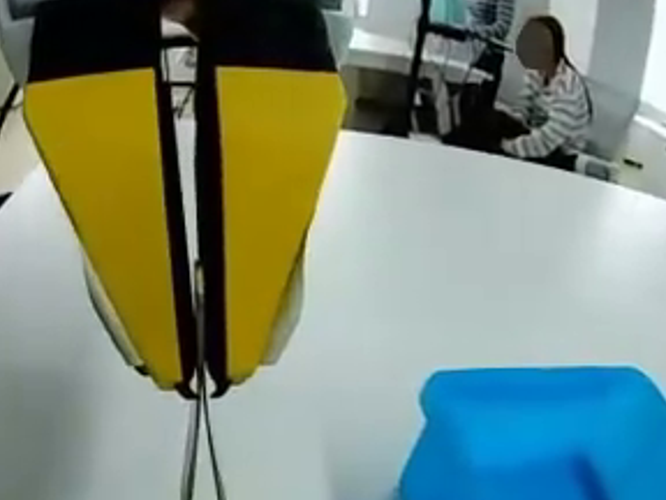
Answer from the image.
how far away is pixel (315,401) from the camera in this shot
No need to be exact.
The depth is 21 cm.
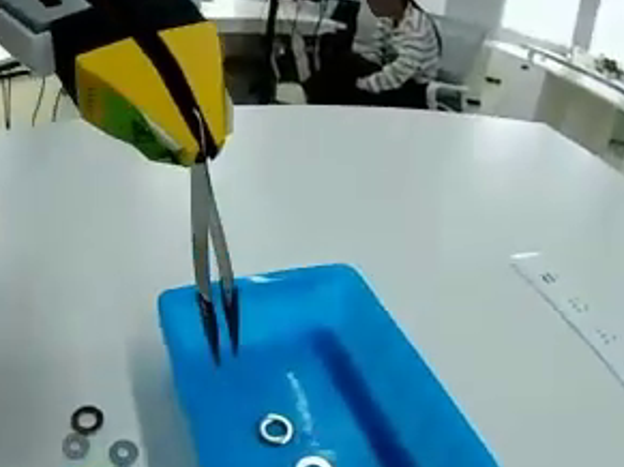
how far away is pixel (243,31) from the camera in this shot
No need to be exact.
The depth is 196 cm.
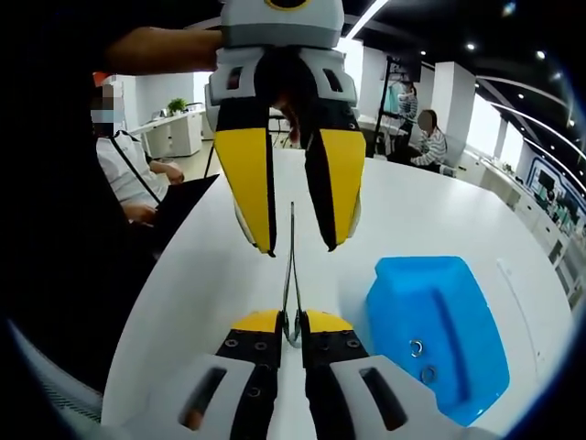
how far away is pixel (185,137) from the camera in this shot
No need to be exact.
The depth is 255 cm.
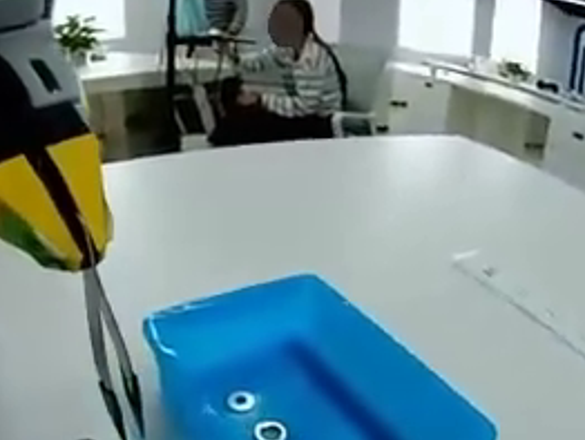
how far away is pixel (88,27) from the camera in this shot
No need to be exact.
The depth is 275 cm.
